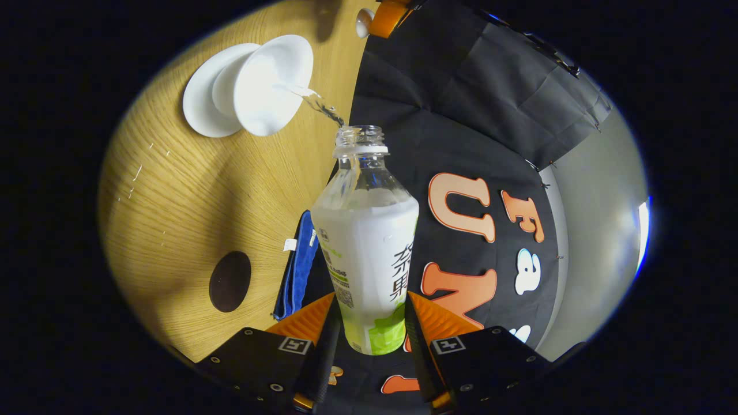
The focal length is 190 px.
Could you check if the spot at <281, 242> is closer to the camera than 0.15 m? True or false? False.
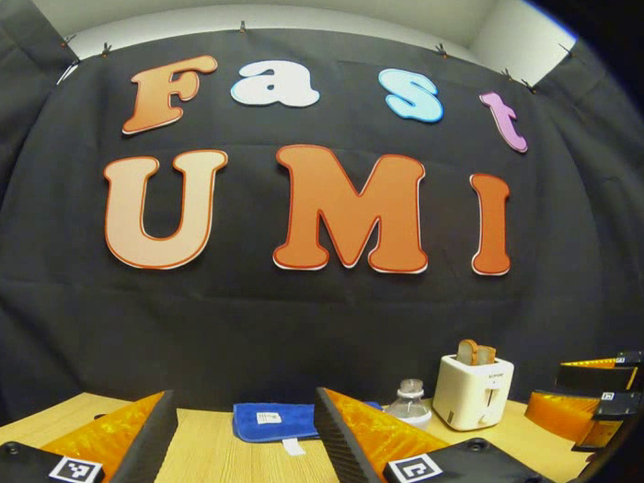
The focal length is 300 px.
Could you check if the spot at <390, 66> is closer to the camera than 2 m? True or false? True.
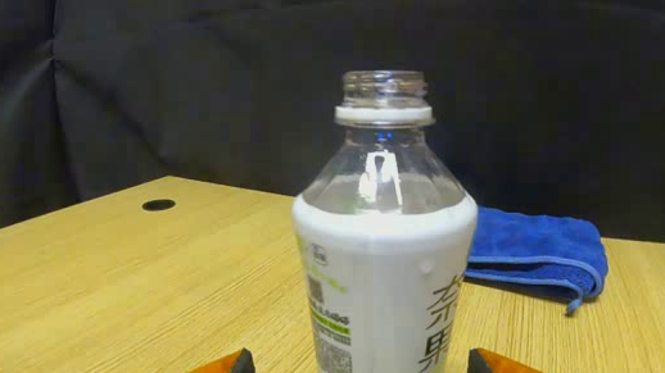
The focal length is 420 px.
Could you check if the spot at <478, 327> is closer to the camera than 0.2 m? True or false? False.
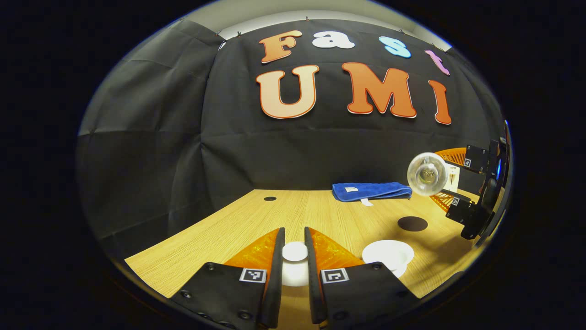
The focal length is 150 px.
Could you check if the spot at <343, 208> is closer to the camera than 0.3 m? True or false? False.
